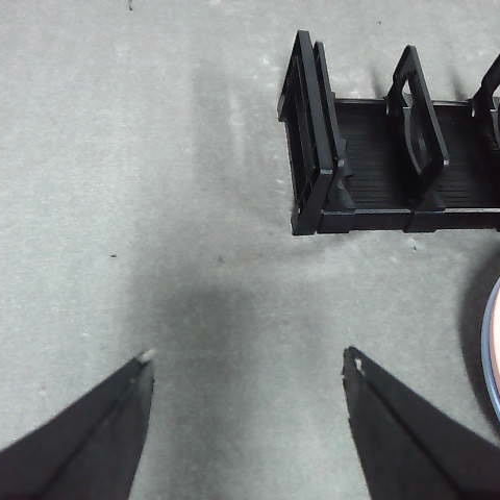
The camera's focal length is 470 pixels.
Operator: Along the approach axis only, how far from the fingertips to the rack seen at (408, 157) (millimetres)? No need to be exact. Digits only.
Robot: 259
Operator: Need the left-right offset of the rack seen at (408, 157) wrt the fingertips. Measure in millimetres. No need to be exact.
Robot: right 120
Operator: Is the rack seen at (408, 157) higher or lower than the gripper's aim point in the wrist camera, and by what distance (millimetres)? No need to be exact.
Robot: up 11
